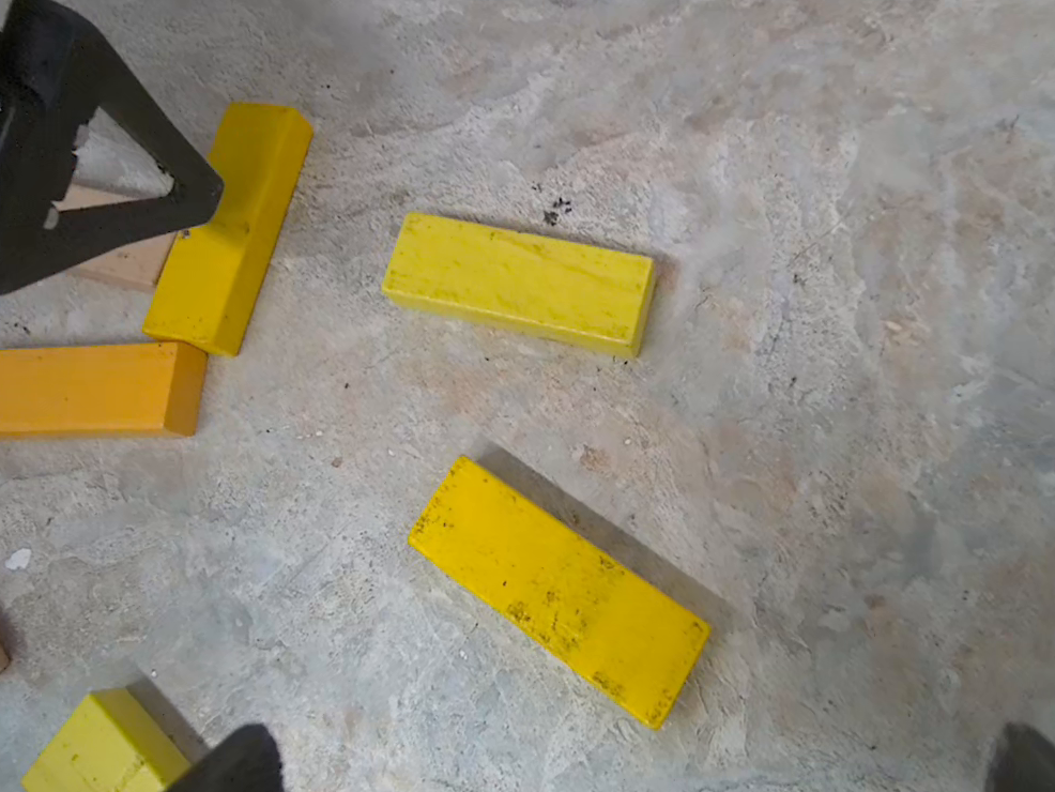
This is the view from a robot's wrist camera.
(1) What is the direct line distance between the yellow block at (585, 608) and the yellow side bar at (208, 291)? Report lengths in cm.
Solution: 17.5 centimetres
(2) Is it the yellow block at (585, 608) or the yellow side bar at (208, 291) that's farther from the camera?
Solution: the yellow side bar
